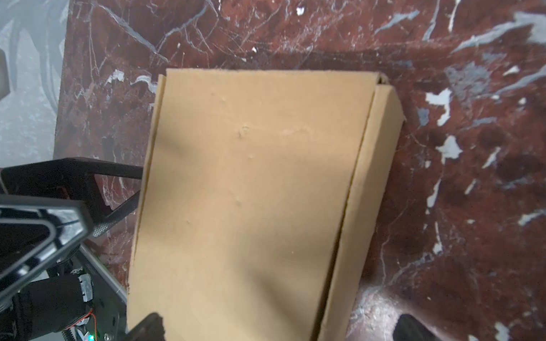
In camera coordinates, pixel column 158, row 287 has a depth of 6.4 in.
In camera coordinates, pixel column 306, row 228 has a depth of 4.2 in.
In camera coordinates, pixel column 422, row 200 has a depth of 4.9 in.
